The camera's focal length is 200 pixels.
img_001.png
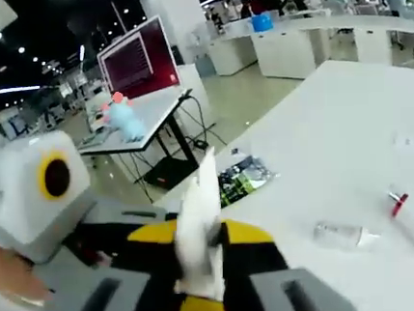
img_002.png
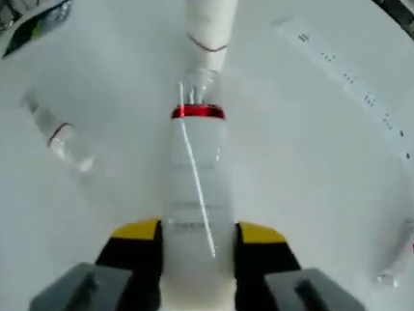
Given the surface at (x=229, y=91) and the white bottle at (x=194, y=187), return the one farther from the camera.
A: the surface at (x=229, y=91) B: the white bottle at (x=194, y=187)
A
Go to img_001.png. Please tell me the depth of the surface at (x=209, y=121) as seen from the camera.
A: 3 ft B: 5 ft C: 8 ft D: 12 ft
C
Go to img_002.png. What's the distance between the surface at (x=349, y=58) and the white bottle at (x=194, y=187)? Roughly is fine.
1 ft
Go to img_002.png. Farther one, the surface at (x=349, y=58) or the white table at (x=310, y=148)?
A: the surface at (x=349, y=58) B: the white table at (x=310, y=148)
A
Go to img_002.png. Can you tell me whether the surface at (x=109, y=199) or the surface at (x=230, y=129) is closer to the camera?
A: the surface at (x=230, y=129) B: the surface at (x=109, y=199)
B
